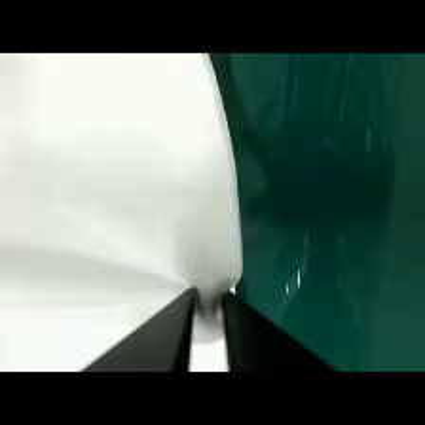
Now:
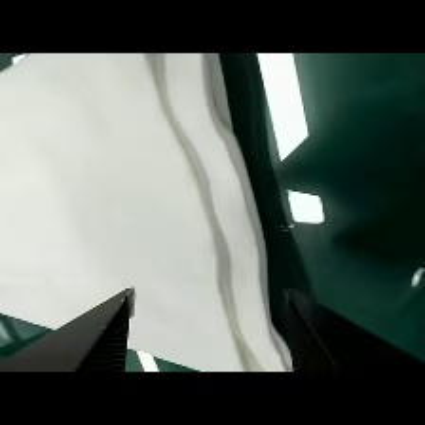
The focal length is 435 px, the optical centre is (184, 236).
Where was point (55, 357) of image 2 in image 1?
on the gripper
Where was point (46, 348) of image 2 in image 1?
on the gripper
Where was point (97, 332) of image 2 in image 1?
on the gripper
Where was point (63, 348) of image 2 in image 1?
on the gripper
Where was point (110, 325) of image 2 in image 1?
on the gripper
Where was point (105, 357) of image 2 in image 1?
on the gripper
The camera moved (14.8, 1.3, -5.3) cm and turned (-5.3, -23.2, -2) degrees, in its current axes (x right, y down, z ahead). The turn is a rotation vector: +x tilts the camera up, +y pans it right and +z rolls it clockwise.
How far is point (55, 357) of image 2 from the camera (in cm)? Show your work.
In image 1: it moves with the camera, so can't triangulate
Depth ~ 10.9 cm
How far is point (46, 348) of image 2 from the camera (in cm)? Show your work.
In image 1: it moves with the camera, so can't triangulate
Depth ~ 11.4 cm
